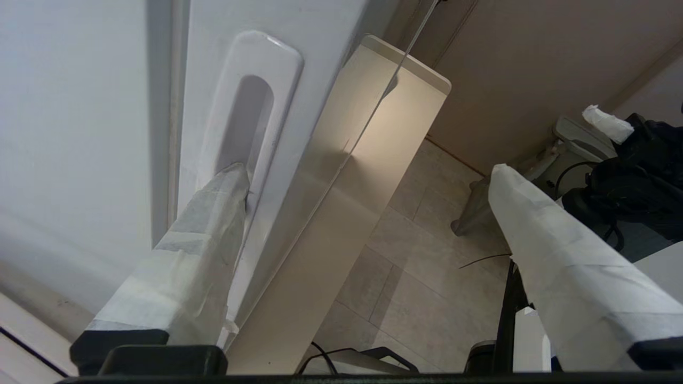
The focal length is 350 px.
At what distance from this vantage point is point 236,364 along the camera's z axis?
322 millimetres

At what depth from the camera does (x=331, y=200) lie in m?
0.49

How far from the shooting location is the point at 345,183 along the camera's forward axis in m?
0.53

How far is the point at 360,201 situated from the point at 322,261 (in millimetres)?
127

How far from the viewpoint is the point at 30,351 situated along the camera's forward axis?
26.2 centimetres

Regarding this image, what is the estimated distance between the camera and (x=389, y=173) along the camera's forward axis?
0.58 meters

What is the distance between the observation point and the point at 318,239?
1.450 feet

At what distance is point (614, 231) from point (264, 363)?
1.331 ft

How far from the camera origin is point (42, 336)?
0.27 meters

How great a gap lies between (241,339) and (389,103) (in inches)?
21.40

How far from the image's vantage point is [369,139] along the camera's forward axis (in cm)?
61.9

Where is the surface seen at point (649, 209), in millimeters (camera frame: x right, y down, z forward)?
(324, 12, 357)

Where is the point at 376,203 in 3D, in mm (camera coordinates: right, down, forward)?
(57, 9, 525)

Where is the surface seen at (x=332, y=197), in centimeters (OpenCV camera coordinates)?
(-0.9, -0.1, 49.7)

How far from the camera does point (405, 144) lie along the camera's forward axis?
0.65 m
